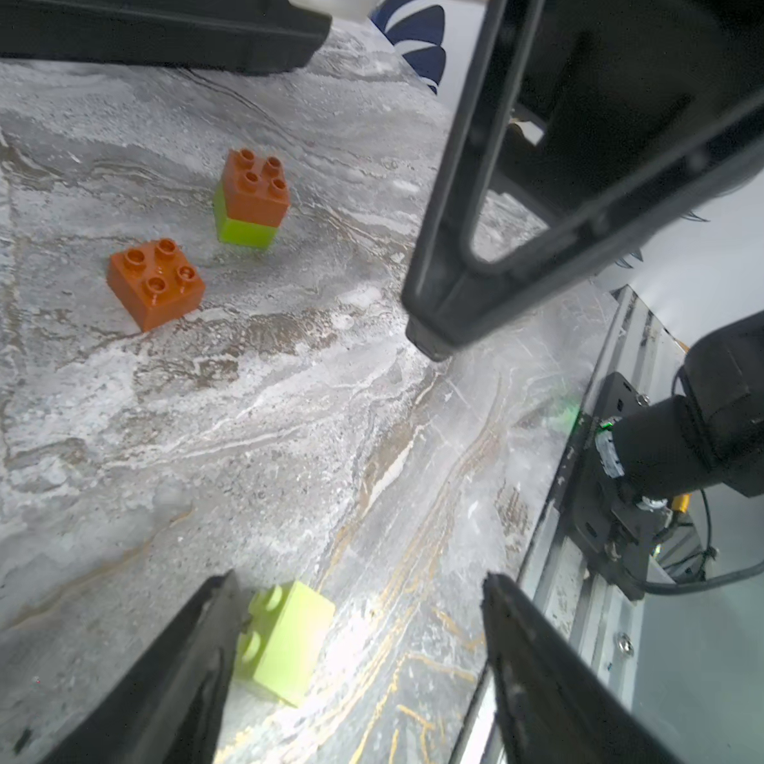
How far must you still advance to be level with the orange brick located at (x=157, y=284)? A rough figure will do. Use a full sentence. The axial distance from the jaws to the orange brick located at (x=157, y=284) is 130 millimetres.
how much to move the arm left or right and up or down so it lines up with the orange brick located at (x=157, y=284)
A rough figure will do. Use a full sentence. Lining up the fingers on the orange brick located at (x=157, y=284) means moving them 94 millimetres to the left and 25 millimetres up.
